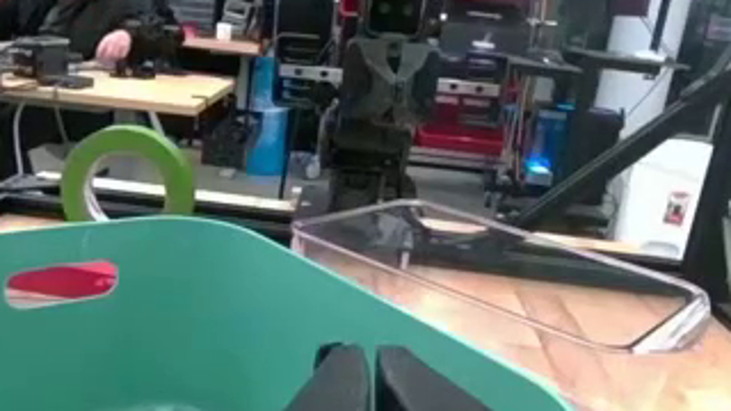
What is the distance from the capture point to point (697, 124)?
759 millimetres

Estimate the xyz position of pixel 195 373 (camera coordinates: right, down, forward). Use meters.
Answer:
(-0.103, 0.101, 0.432)

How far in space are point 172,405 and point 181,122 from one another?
1.895 metres

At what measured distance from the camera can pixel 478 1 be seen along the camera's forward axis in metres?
4.434

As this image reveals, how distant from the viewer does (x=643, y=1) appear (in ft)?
13.765

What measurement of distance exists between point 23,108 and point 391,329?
249.7 cm

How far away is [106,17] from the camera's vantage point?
2.547 metres

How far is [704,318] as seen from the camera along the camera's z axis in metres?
0.415

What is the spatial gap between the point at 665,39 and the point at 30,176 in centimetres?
423.8

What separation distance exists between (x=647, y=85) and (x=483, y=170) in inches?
41.18

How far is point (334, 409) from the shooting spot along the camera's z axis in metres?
0.081

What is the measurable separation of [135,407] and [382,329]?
7.17 inches

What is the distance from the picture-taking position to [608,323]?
0.683m

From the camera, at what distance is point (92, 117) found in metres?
2.525

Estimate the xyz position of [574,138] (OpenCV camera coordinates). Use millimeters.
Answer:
(1160, -369, 4284)

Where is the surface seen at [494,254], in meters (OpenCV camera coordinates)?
(0.131, 0.052, 0.771)

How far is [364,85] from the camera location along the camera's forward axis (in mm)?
563

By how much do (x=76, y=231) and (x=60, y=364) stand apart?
0.262 ft
